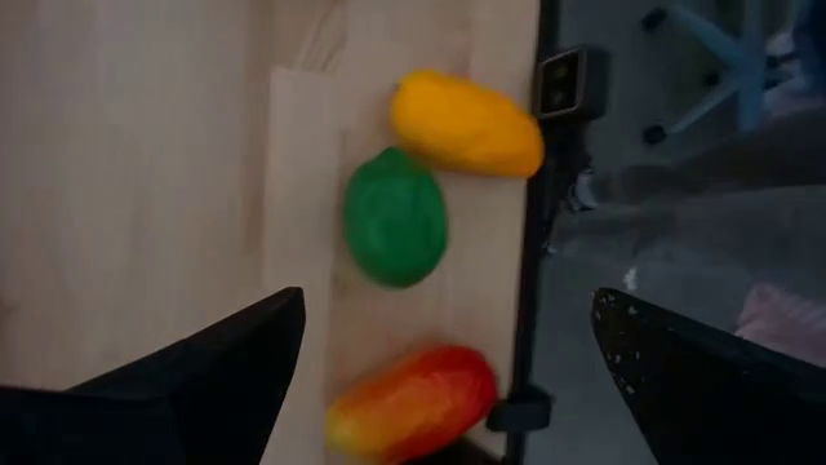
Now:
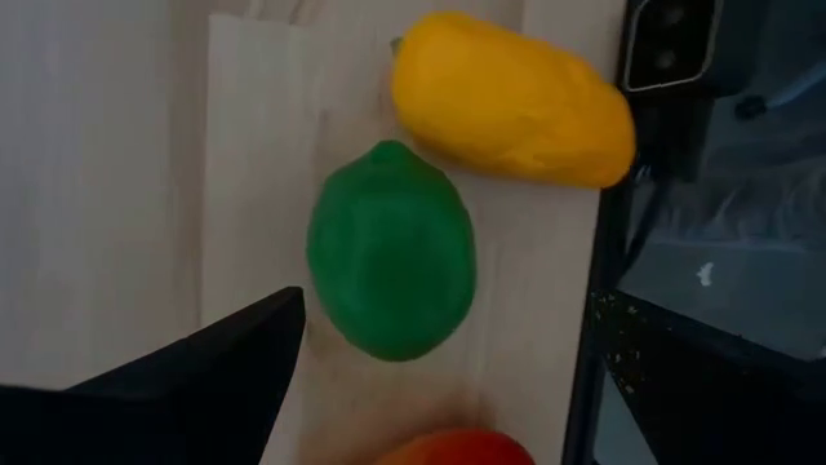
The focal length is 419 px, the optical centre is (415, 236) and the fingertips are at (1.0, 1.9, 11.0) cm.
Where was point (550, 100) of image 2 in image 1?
[490, 121]
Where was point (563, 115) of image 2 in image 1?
[498, 130]
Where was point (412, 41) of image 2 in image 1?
[404, 88]
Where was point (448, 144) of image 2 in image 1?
[430, 148]
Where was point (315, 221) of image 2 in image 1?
[349, 195]
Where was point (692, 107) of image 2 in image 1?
[576, 126]
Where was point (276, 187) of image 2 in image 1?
[313, 179]
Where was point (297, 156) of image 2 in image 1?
[326, 159]
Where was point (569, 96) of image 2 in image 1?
[501, 119]
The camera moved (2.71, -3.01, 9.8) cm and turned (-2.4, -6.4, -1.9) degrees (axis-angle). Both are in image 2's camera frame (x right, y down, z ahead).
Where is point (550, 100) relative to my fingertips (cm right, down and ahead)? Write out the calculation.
In image 1: (490, 121)
Lens distortion: small
Without the rotation = (490, 121) rotated by (2.4, 6.4, 1.9) degrees = (545, 102)
Disparity in x = 545 - 550 = -5 px, too small to triangulate
Depth by eye ≈ 16.0 cm
Right of the camera = (x - centre x) * depth / focal length = (550 - 415) * 16.0 / 419 = 5.2 cm
Down from the camera = (y - centre y) * depth / focal length = (100 - 236) * 16.0 / 419 = -5.2 cm
Offset = (right, down, depth) - fingertips = (5.2, -5.2, 16.0) - (1.0, 1.9, 11.0) = (4.2, -7.1, 5.0) cm
Between the fingers? no
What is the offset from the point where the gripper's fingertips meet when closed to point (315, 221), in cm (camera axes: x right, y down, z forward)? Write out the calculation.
In image 1: (349, 195)
Lens distortion: small
Without the rotation = (349, 195) rotated by (2.4, 6.4, 1.9) degrees = (398, 176)
Disparity in x = 398 - 315 = 83 px
Pixels from centre = 398 - 415 = -17 px
Depth = (focal length * move right - pixels from centre * move ahead) / disparity = (419 * 2.71 - (-17) * 9.8) / 83 = (1135.49 - (-166.6)) / 83 = 1302.09 / 83 = 15.7 cm
Right of the camera = (x - centre x) * depth / focal length = (315 - 415) * 15.7 / 419 = -3.7 cm
Down from the camera = (y - centre y) * depth / focal length = (221 - 236) * 15.7 / 419 = -0.6 cm
Offset = (right, down, depth) - fingertips = (-3.7, -0.6, 15.7) - (1.0, 1.9, 11.0) = (-4.7, -2.5, 4.7) cm
Between the fingers? no
